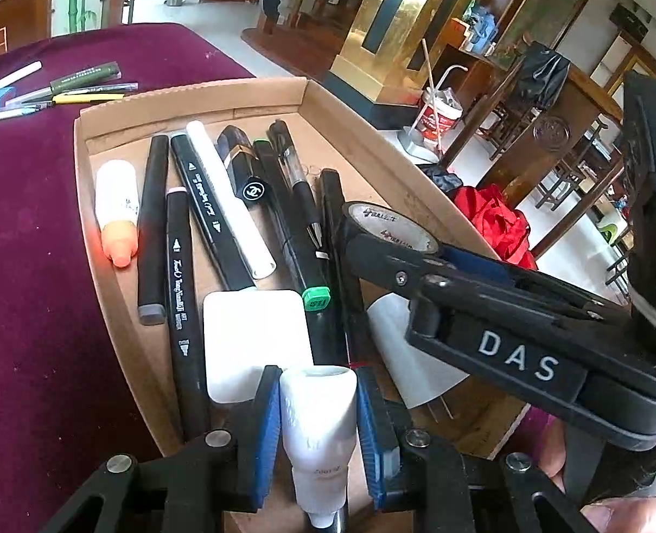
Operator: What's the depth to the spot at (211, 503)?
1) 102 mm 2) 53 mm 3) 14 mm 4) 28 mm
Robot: 2)
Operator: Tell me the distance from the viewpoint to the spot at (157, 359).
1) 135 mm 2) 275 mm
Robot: 1)
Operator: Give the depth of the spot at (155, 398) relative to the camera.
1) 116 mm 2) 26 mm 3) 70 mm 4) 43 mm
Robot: 1)
